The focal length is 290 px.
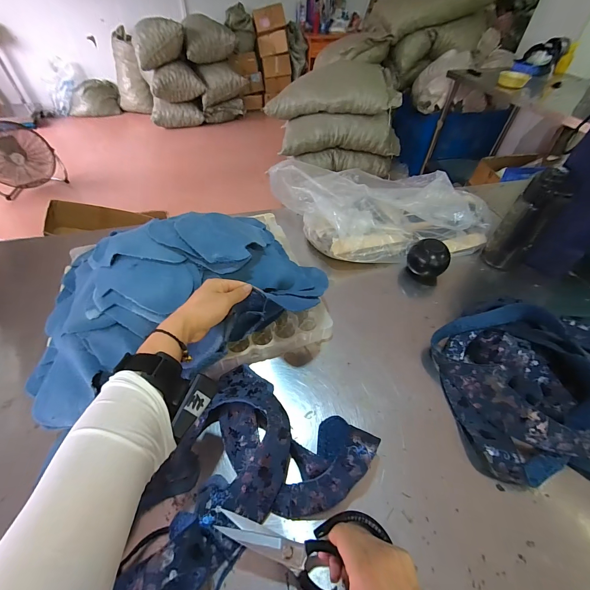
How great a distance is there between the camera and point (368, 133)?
233.3 centimetres

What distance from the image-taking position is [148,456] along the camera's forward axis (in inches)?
9.55

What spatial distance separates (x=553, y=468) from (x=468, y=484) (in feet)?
0.373

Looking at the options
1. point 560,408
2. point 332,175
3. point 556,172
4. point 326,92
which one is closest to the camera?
point 560,408

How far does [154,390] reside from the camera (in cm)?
27.2

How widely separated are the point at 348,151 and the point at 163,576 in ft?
8.923

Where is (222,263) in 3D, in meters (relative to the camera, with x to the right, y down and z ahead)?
(-0.111, -0.048, 0.439)

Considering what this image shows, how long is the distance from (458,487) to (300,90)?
9.061ft

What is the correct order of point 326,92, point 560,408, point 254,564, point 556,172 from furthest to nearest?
point 326,92 → point 556,172 → point 560,408 → point 254,564

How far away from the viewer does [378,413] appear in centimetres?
42.5

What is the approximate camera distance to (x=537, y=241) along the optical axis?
2.076ft

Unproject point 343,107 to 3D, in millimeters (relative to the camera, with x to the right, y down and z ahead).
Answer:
(372, -1439, 2197)

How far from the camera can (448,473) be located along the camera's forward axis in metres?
0.375

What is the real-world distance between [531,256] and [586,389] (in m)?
0.360

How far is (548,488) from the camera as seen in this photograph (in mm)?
365

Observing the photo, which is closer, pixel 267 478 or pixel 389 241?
pixel 267 478

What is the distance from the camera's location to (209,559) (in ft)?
1.014

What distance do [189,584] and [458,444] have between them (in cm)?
36.9

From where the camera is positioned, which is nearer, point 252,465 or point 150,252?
point 252,465

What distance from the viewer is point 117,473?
212 mm

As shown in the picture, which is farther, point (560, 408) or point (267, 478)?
point (560, 408)

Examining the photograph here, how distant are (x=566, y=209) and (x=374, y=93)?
2.046 m

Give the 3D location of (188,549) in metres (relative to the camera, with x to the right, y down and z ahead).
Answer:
(-0.099, 0.238, 0.268)
